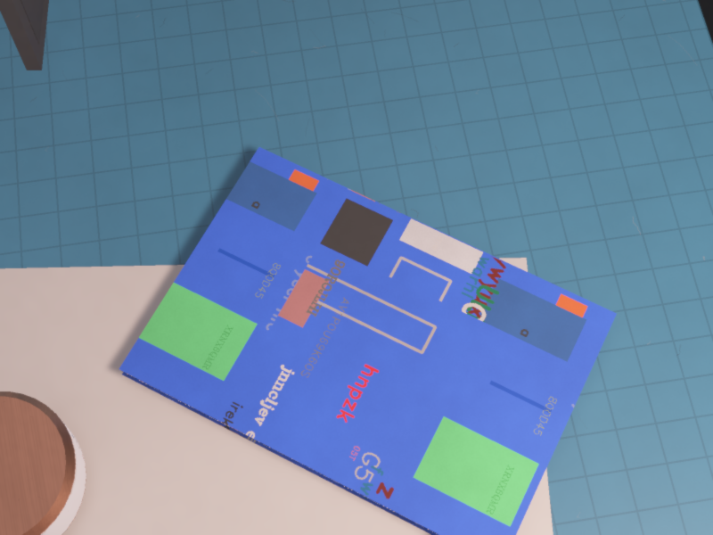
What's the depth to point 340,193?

67.2 centimeters

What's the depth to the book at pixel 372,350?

63.4 centimeters

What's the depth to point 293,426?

61.6 centimeters

